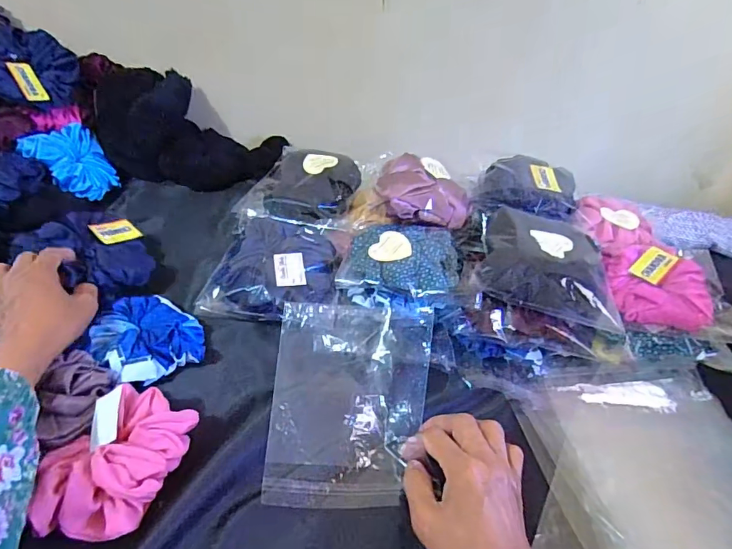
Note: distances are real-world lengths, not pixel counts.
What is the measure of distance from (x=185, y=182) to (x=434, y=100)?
1.558 feet

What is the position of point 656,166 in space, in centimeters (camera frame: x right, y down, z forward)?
(44.4, -16.5, 73.1)

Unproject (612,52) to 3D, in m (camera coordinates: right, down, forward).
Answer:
(0.355, -0.321, 0.687)

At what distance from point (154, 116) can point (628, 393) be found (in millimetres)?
717

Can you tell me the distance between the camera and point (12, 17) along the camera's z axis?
0.662m

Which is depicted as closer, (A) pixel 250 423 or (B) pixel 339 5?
(A) pixel 250 423

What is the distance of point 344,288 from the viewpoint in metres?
0.500

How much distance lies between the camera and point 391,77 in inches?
34.33

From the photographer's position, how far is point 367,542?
35.2 cm

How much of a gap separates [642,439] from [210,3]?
90.8cm

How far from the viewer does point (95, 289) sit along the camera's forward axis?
45.3 cm

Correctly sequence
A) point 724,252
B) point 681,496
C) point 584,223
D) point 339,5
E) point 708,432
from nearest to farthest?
1. point 681,496
2. point 708,432
3. point 584,223
4. point 724,252
5. point 339,5

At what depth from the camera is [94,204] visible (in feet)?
2.049

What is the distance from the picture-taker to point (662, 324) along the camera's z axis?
0.471m

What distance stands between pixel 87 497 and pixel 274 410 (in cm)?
14.8

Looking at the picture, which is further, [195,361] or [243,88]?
[243,88]

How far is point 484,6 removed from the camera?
0.762m

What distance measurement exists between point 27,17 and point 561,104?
2.811 feet

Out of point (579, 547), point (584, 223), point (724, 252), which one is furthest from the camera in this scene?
point (724, 252)

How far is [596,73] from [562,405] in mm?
524

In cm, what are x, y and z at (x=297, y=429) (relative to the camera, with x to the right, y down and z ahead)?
(-6.0, 13.3, 39.3)

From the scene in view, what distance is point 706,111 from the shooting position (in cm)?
66.7

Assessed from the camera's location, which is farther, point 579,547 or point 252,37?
point 252,37
